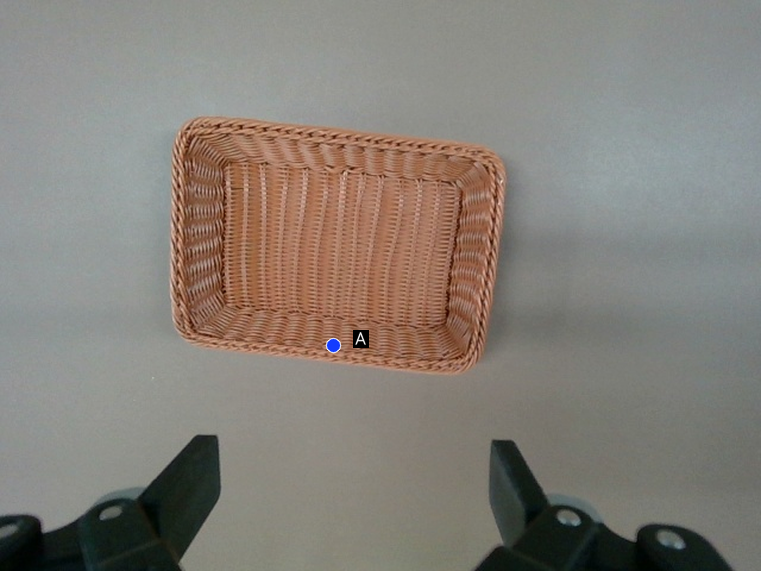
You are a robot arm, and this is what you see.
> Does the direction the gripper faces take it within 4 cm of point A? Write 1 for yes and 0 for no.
0
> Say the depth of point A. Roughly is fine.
52 cm.
